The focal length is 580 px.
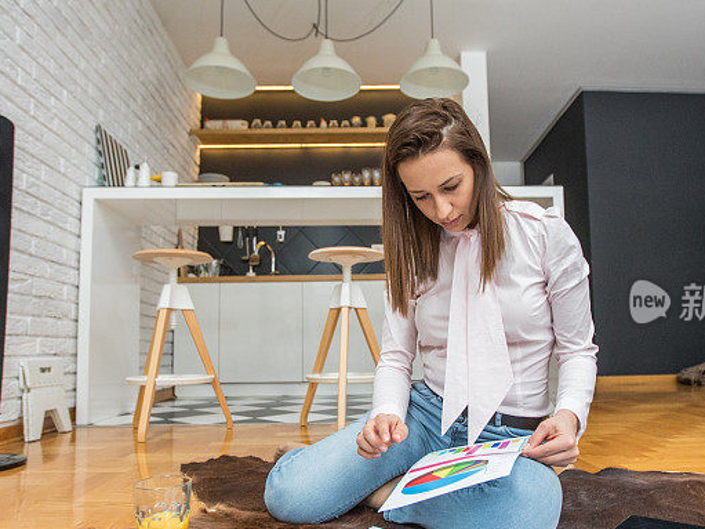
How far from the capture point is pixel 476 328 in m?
1.03

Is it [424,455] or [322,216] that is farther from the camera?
[322,216]

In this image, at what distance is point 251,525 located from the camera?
1.08 m

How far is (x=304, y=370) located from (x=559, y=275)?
10.2 feet

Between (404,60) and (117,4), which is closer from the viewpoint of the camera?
(117,4)

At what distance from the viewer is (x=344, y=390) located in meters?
2.41

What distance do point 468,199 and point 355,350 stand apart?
3072 millimetres

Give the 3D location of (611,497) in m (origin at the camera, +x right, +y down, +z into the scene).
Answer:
(0.57, 0.51, 1.21)

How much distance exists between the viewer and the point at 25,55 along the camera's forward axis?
8.02ft

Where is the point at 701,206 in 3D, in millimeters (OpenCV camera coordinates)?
(3035, -500, 4939)

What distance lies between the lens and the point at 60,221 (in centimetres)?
266

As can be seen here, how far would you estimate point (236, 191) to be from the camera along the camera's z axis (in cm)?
283

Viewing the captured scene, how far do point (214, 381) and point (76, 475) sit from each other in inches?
35.6

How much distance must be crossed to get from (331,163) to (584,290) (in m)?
4.32

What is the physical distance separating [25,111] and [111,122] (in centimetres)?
90

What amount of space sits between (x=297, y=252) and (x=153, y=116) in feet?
5.30

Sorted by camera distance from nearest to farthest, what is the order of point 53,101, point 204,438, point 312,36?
point 204,438 → point 53,101 → point 312,36

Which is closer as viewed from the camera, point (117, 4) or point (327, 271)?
point (117, 4)

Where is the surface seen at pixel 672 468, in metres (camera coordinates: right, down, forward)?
(0.89, 0.57, 1.53)

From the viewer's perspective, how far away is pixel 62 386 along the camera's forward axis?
249cm

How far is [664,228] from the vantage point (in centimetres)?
492

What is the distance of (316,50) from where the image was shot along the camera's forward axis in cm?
451

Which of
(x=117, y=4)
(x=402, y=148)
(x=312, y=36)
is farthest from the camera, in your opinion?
(x=312, y=36)
